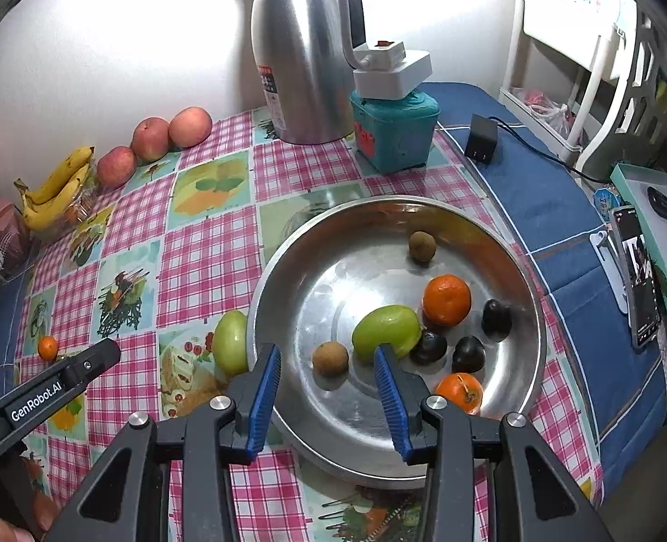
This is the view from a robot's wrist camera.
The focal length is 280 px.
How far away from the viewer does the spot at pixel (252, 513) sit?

Around 14.7 cm

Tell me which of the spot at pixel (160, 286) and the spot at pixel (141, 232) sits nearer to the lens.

The spot at pixel (160, 286)

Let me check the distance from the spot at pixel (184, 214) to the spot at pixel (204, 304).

Around 13.4 cm

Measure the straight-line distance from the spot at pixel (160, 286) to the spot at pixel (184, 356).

Around 8.8 cm

